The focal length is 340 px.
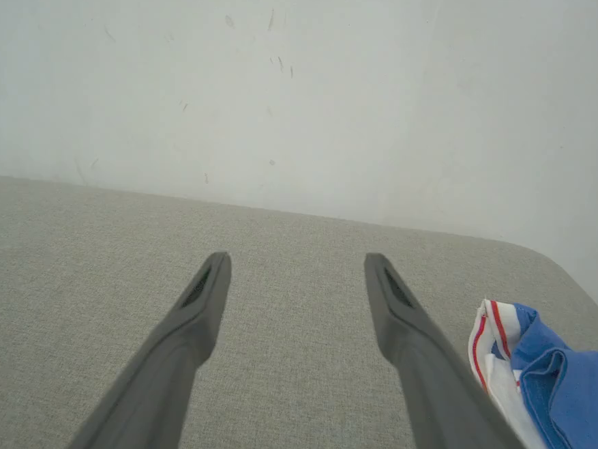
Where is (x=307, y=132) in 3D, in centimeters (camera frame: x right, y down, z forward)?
(1.5, -15.3, 56.9)

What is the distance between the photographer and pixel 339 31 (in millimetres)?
497

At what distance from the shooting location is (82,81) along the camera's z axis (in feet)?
1.947

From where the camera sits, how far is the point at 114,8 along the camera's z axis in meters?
0.532

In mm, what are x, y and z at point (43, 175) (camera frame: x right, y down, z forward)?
(-531, -102, 700)

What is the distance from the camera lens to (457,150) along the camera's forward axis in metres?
0.543

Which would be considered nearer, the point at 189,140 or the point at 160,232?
the point at 160,232

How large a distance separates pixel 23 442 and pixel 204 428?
0.110m

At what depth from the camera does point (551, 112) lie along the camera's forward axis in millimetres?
495

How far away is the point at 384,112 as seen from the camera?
21.11 inches

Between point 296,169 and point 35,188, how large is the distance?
407 mm

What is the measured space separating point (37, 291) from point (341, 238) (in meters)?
0.328

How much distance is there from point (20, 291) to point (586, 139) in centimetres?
74.6

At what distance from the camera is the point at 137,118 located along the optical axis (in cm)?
60.9

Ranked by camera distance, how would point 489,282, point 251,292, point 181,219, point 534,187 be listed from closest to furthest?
point 251,292, point 489,282, point 181,219, point 534,187

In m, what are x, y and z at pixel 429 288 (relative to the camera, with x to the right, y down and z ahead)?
(0.141, 0.070, 0.357)

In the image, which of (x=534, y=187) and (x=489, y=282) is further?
(x=534, y=187)

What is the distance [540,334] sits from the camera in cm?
25.5

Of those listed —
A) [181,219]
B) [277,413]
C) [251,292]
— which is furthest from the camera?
[181,219]

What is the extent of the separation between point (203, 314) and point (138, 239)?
34.5cm

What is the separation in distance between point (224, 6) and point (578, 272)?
0.753 meters

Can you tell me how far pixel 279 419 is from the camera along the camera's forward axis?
8.52 inches
